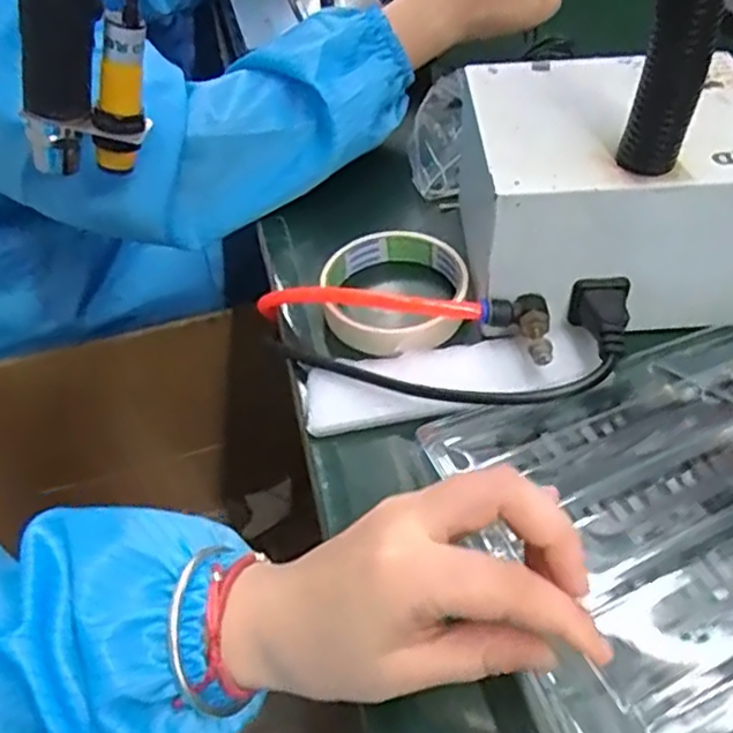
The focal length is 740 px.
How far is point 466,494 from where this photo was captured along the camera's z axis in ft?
0.791

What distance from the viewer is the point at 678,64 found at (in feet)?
0.991

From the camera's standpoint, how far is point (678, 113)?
319 mm

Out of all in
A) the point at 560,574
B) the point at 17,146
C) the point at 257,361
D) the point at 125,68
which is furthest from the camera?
the point at 257,361

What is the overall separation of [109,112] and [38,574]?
193 millimetres

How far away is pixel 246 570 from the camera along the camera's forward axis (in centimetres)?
29.6

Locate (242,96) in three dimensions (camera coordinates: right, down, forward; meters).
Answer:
(-0.083, -0.182, 0.489)

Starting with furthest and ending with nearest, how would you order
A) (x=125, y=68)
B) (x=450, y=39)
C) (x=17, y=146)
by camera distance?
1. (x=450, y=39)
2. (x=17, y=146)
3. (x=125, y=68)

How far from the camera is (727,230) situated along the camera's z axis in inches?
14.15

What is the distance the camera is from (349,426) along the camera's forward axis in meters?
0.382

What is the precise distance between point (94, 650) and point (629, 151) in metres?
0.308

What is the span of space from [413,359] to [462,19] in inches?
10.57

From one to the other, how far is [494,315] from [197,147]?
233 mm

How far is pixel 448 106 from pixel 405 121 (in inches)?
1.97

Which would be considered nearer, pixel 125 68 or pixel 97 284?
pixel 125 68

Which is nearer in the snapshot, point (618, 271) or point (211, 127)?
point (618, 271)

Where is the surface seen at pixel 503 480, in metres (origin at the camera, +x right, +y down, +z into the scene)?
(0.044, 0.037, 0.240)

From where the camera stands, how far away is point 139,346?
682 millimetres

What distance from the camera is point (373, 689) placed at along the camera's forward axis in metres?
0.255

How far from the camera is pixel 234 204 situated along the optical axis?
0.502 m

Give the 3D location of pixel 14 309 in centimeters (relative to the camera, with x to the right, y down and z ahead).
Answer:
(-30.1, -4.9, 63.8)

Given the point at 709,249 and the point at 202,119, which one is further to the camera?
the point at 202,119

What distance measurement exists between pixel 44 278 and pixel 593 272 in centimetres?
47.1
